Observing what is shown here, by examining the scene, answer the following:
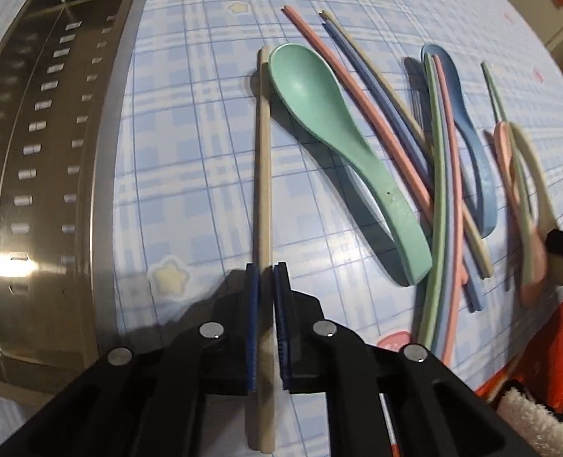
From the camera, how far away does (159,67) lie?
0.476 ft

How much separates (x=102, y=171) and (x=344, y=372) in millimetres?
111

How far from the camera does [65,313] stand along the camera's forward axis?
109 millimetres

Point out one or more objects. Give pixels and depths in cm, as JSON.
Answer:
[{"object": "long steel utensil tray", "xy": [26, 163], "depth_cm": 11.6}, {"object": "blue spoon", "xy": [475, 151], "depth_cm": 15.6}, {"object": "green spoon", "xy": [339, 144], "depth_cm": 14.1}, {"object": "blue plaid tablecloth", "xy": [187, 41], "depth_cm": 15.3}, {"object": "beige chopstick", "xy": [265, 163], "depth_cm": 14.3}]

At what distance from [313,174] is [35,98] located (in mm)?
184

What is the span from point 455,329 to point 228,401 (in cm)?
12.3

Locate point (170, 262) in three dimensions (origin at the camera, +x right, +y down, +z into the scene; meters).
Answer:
(-0.050, 0.016, 0.126)

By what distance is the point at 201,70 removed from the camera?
0.492 ft

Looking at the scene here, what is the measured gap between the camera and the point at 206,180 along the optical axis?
0.137 metres

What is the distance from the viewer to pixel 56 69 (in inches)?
5.14

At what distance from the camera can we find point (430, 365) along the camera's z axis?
0.209ft

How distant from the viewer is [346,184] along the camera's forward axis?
0.151 metres

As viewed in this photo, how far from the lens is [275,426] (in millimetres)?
118

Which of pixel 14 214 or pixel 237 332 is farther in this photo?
pixel 14 214

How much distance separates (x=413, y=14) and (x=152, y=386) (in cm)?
33.9

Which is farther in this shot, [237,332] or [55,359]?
[55,359]

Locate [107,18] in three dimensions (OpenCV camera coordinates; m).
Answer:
(-0.128, -0.154, 0.146)

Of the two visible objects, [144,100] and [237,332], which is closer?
[237,332]
